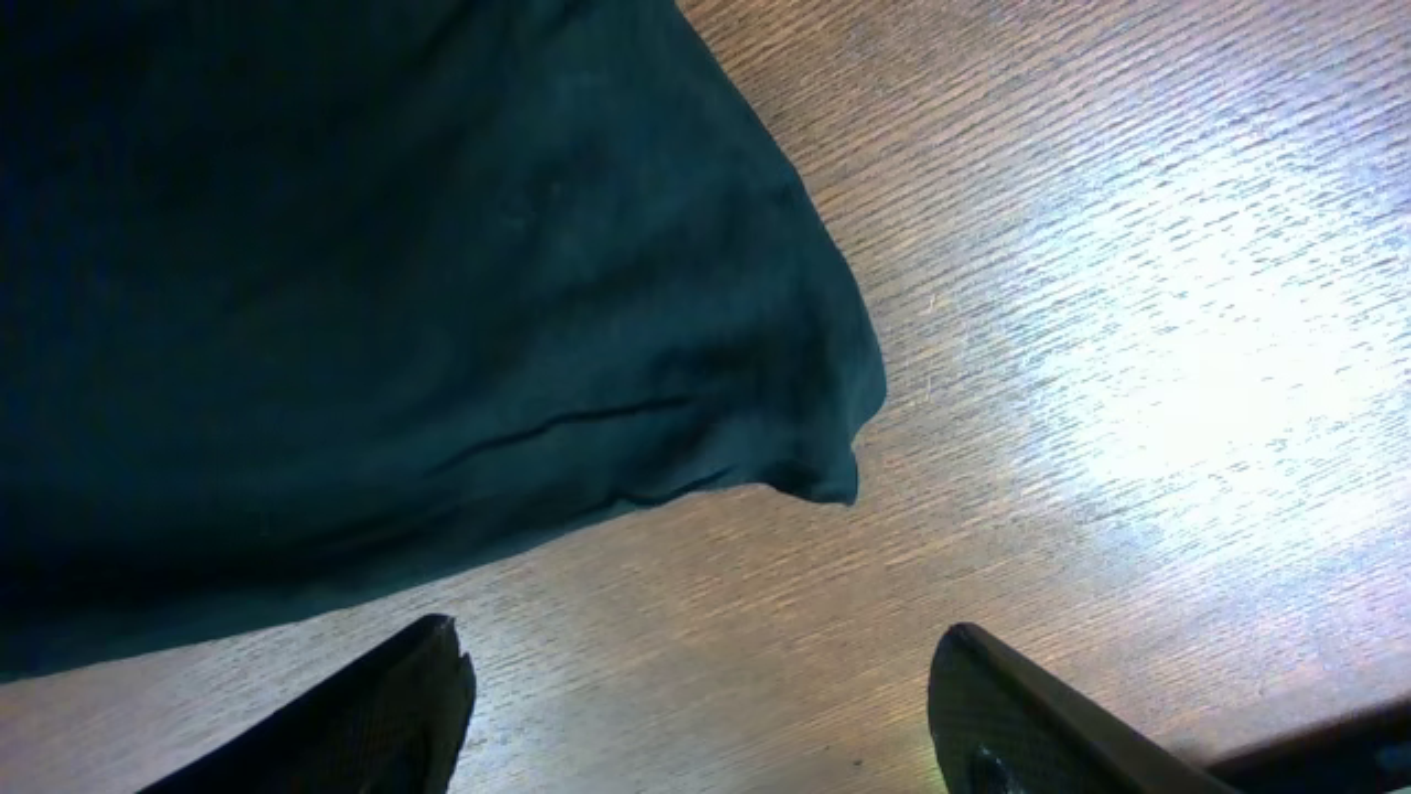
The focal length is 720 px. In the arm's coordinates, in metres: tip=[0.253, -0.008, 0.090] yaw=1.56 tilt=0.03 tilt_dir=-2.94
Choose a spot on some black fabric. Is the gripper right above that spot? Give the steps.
Black fabric: pixel (433, 305)
Spot straight below the gripper: (703, 386)
Gap right in the picture: about -0.067 m
Gap up in the picture: about 0.020 m
Picture right, in the arm's axes = (cos(yaw), sin(yaw)) = (cos(1.56), sin(1.56)) = (0.011, 1.000)
Picture up, in the arm's axes = (-sin(yaw), cos(yaw)) = (-1.000, 0.011)
Move = gap right * picture right + gap up * picture up = -0.067 * (0.011, 1.000) + 0.020 * (-1.000, 0.011) = (-0.021, -0.067) m
Goal = tip + move = (0.253, -0.008) + (-0.021, -0.067) = (0.232, -0.075) m
Length of the move = sqrt((-0.021)^2 + (-0.067)^2) = 0.070 m
Lined up (within 0.02 m)? 0.070 >= 0.02, so no
